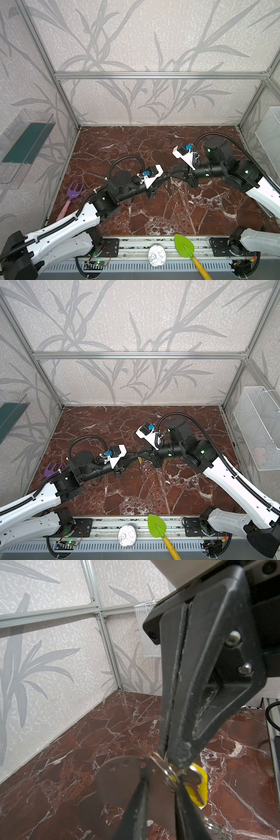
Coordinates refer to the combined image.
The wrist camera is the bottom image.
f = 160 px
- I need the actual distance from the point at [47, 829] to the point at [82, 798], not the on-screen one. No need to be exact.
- 8 cm
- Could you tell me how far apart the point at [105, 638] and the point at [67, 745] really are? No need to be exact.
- 50 cm
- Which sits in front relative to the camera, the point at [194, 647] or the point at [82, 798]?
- the point at [194, 647]
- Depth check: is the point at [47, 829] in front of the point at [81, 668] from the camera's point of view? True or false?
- true
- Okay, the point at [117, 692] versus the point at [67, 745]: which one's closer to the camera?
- the point at [67, 745]
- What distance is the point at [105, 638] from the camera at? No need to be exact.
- 83 cm
